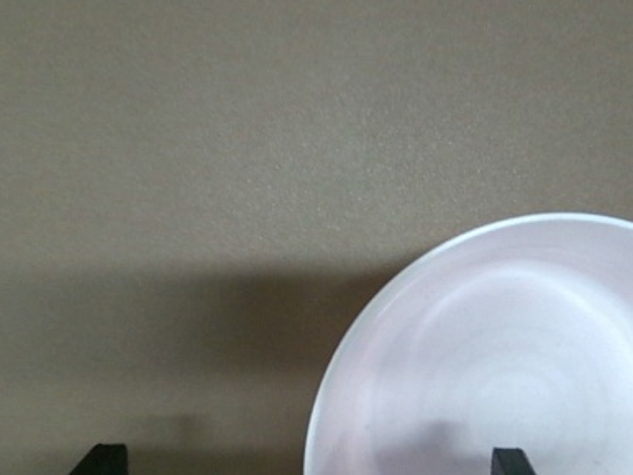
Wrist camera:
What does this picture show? A pale, round dish, partly out of frame, sits on a plain brownish-grey surface, with two dark gripper tips at the bottom edge.
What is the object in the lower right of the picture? It is a pale, round bowl or plate.
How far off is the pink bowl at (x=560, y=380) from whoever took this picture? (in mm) About 183 millimetres.
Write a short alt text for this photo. A whitish round dish on a plain brownish-grey surface, seen from above by a gripper camera.
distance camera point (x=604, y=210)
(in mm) The depth is 186 millimetres.
